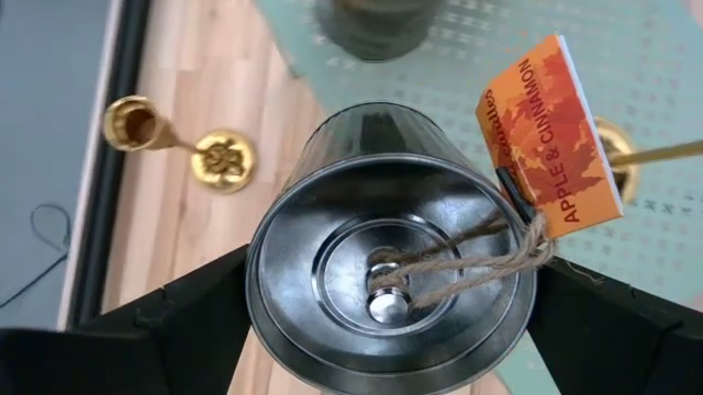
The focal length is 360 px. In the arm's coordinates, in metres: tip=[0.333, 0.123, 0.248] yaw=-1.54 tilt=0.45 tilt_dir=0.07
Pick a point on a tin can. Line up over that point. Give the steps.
Tin can: pixel (387, 191)
Spot straight below the gripper: (387, 262)
Error right in the image ≈ -0.001 m
Error up in the image ≈ 0.019 m
Image right, in the arm's axes = (cos(yaw), sin(yaw)) = (cos(-1.54), sin(-1.54)) = (0.031, -1.000)
Image up, in the arm's axes = (-sin(yaw), cos(yaw)) = (1.000, 0.031)
Move = error right × image right + error up × image up = -0.001 × (0.031, -1.000) + 0.019 × (1.000, 0.031) = (0.019, 0.002) m
New position = tip + move = (0.333, 0.123) + (0.019, 0.002) = (0.352, 0.125) m
Distance to move = √(0.019² + 0.002²) = 0.019 m
Lined up before moving (within 0.02 m)? 0.019 < 0.02, so yes
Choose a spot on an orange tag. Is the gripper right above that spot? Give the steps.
Orange tag: pixel (535, 120)
Spot straight below the gripper: (387, 262)
Error right in the image ≈ 0.036 m
Error up in the image ≈ 0.037 m
Image right, in the arm's axes = (cos(yaw), sin(yaw)) = (cos(-1.54), sin(-1.54)) = (0.031, -1.000)
Image up, in the arm's axes = (-sin(yaw), cos(yaw)) = (1.000, 0.031)
Move = error right × image right + error up × image up = 0.036 × (0.031, -1.000) + 0.037 × (1.000, 0.031) = (0.038, -0.035) m
New position = tip + move = (0.333, 0.123) + (0.038, -0.035) = (0.371, 0.088) m
Distance to move = √(0.038² + (-0.035)²) = 0.052 m
Lined up (within 0.02 m)? 0.052 ≥ 0.02, so no
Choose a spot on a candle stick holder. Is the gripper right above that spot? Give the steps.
Candle stick holder: pixel (137, 130)
Spot straight below the gripper: (387, 262)
Error right in the image ≈ -0.148 m
Error up in the image ≈ 0.075 m
Image right, in the arm's axes = (cos(yaw), sin(yaw)) = (cos(-1.54), sin(-1.54)) = (0.031, -1.000)
Image up, in the arm's axes = (-sin(yaw), cos(yaw)) = (1.000, 0.031)
Move = error right × image right + error up × image up = -0.148 × (0.031, -1.000) + 0.075 × (1.000, 0.031) = (0.070, 0.150) m
New position = tip + move = (0.333, 0.123) + (0.070, 0.150) = (0.403, 0.273) m
Distance to move = √(0.070² + 0.150²) = 0.166 m
Lined up (within 0.02 m)? 0.166 ≥ 0.02, so no
